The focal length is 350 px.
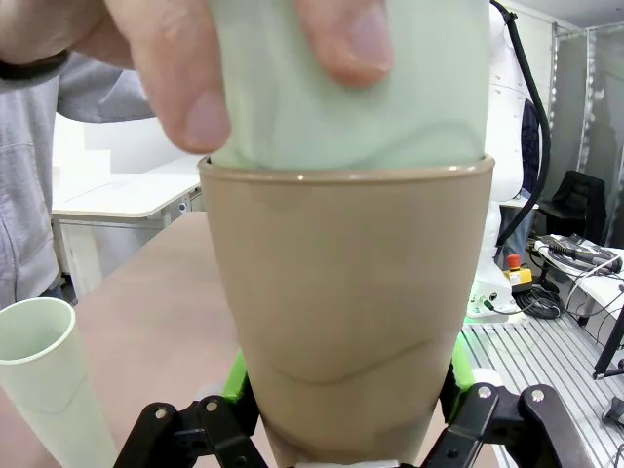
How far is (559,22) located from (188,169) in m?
4.09

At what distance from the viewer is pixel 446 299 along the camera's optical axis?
0.08 meters

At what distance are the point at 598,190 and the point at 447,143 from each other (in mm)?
2961

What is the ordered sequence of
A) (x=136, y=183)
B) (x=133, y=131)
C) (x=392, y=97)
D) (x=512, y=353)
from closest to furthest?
(x=392, y=97)
(x=512, y=353)
(x=136, y=183)
(x=133, y=131)

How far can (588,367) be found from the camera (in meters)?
0.59

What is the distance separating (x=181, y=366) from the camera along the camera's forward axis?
40.3 centimetres

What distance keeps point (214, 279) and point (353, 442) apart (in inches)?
22.41

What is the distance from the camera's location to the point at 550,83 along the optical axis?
305.0 cm

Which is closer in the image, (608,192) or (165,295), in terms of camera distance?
(165,295)

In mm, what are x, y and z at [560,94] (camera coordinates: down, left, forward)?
(-1579, -2672, 2932)

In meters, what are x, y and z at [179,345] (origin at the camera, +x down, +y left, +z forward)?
(0.143, 0.180, 0.440)

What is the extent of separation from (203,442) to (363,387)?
5.2 centimetres

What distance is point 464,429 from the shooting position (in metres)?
0.08

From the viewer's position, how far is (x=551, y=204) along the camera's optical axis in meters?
2.56

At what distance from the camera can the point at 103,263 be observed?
187.8 centimetres

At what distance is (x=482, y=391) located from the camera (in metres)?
0.09

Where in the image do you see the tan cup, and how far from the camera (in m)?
[351, 323], 0.077 m

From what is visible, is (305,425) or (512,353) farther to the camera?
(512,353)
